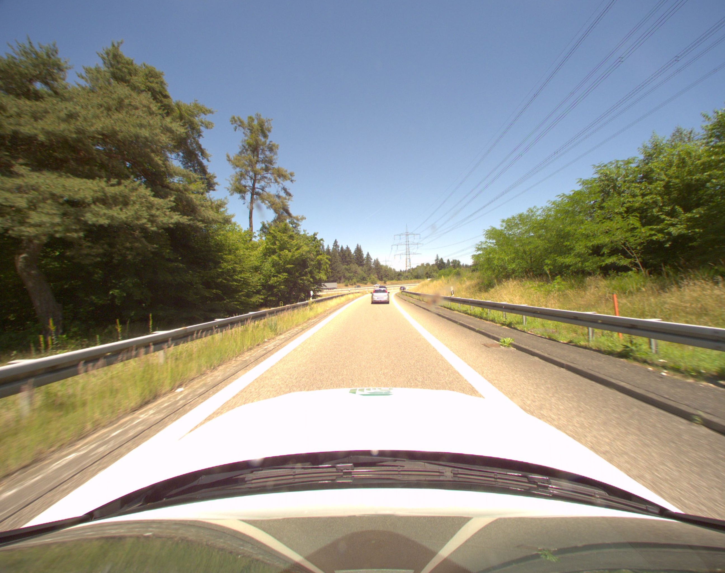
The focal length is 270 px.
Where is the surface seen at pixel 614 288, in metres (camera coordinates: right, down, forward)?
(9.06, 0.12, 9.94)

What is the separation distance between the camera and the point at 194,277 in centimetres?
1216

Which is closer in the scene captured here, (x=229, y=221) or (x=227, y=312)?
(x=229, y=221)

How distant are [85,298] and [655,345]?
1543 cm

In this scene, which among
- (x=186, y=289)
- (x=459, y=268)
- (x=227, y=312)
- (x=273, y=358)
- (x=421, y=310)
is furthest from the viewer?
(x=459, y=268)

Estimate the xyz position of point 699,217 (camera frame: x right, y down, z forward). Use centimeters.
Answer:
(1379, -275, 1128)

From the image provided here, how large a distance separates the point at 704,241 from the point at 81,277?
23.6m

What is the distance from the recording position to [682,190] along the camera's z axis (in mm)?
11538

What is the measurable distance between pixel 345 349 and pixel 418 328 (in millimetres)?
4112

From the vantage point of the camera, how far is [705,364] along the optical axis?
3889 mm

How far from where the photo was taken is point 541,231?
19587 millimetres

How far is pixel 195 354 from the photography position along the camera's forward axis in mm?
5366

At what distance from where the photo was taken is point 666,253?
1209 cm

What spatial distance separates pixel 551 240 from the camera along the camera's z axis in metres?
17.3

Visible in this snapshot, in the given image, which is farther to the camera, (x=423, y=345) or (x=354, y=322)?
(x=354, y=322)

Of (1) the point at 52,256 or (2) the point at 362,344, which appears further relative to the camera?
(1) the point at 52,256

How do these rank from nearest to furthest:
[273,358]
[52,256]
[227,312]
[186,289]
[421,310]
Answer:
[273,358] < [52,256] < [186,289] < [227,312] < [421,310]

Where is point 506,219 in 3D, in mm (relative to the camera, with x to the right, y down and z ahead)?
(11754, -5467, 22956)

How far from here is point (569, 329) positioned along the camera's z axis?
8.64 m

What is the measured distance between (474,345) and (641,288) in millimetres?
7704

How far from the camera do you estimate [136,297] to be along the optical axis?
11.1 meters

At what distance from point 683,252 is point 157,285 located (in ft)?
74.9

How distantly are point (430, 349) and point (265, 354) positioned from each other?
3867 millimetres
